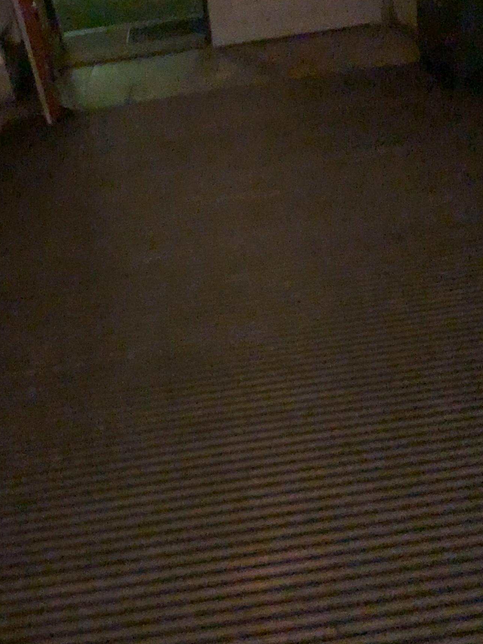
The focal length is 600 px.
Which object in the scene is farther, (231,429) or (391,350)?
(391,350)

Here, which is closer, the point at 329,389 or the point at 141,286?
the point at 329,389

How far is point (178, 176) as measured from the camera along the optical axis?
3338mm

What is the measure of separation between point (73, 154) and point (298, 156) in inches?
57.8

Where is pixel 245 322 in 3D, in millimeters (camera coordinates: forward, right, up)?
(2212, 14, -2)

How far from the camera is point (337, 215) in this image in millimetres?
2776

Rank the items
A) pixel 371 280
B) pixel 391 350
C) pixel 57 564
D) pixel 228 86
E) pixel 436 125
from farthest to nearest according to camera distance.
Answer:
pixel 228 86 → pixel 436 125 → pixel 371 280 → pixel 391 350 → pixel 57 564

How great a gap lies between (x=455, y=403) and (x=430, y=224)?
43.2 inches

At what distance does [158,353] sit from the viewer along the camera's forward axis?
2124mm

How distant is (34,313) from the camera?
239 centimetres

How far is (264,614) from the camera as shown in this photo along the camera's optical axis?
1353mm

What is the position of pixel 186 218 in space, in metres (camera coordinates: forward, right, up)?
(2.91, -0.27, 0.50)

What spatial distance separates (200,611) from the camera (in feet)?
4.50

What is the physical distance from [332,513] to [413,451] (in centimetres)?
30

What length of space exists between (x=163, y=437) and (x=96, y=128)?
3.01 meters

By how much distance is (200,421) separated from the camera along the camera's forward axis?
72.9 inches

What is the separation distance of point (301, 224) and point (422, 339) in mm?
938

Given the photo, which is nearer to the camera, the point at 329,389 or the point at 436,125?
the point at 329,389

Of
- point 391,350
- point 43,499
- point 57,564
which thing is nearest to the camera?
point 57,564

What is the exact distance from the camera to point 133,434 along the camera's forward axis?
183 cm

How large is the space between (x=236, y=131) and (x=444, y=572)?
303cm

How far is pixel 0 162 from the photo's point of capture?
3853 millimetres

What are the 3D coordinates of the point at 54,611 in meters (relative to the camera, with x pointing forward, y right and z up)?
(1.40, -0.44, -0.68)
